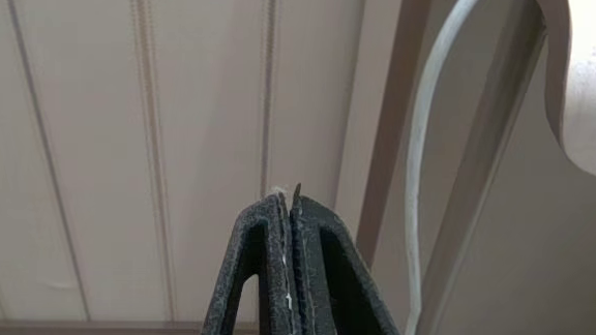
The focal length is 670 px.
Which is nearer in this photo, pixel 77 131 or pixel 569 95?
pixel 569 95

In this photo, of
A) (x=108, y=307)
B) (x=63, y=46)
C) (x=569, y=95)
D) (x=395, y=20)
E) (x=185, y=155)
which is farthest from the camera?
(x=108, y=307)

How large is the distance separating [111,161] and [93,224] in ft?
0.343

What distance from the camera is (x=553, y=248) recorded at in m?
0.799

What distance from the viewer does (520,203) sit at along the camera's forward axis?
75.2 cm

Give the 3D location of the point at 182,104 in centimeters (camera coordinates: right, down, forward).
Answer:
(-12.0, -6.3, 69.9)

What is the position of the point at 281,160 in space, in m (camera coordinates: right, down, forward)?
(-0.019, -0.006, 0.757)

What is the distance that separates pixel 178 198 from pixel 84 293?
0.220 m

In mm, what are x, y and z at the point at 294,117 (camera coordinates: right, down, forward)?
(-6, -51, 721)

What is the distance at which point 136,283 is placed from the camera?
2.852 feet

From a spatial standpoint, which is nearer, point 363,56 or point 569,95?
point 569,95

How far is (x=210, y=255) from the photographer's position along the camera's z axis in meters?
0.853

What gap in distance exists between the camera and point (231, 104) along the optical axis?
0.704 m

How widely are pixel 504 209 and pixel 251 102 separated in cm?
30.0

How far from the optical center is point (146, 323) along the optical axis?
0.921m

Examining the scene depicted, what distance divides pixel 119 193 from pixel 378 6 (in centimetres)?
36.8

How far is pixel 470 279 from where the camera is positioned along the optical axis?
0.836m

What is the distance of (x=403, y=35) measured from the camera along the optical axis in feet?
1.610

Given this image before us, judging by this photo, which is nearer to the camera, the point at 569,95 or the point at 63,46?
the point at 569,95

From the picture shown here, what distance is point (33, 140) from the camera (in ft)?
2.327

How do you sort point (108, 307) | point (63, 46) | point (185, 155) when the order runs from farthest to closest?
point (108, 307), point (185, 155), point (63, 46)

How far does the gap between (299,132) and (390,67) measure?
0.200 m

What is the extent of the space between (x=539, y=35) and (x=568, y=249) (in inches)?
22.48
